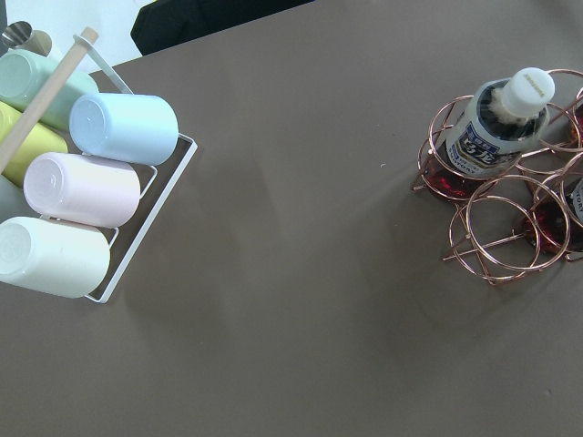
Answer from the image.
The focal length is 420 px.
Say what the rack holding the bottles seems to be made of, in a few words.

Copper-coloured metal wire

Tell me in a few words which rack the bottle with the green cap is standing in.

The bottle's cap is white, not green; wire rack

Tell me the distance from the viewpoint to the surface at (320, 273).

0.486 m

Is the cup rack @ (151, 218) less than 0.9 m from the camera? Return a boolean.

True

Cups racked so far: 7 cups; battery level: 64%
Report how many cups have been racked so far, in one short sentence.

7 cups have been racked so far.

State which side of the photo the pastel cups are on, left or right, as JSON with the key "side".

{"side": "left"}

